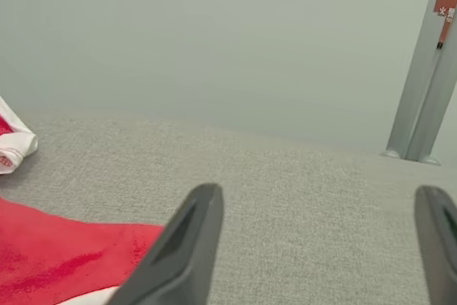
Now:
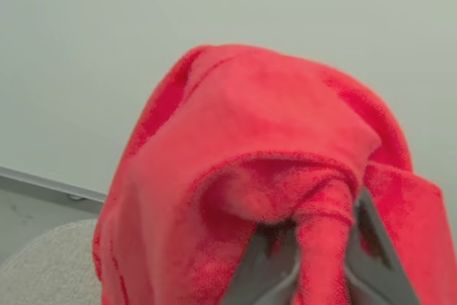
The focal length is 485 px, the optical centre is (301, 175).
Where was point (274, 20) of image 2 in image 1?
out of view
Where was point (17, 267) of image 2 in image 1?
out of view
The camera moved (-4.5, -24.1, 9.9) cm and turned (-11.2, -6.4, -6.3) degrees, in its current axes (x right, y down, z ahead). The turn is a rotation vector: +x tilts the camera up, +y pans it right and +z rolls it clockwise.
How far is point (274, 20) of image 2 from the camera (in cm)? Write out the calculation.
Match in image 1: out of view, so can't triangulate
Depth: about 53.4 cm
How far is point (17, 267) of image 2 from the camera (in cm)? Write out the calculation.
Match in image 1: out of view, so can't triangulate
Depth: about 32.4 cm
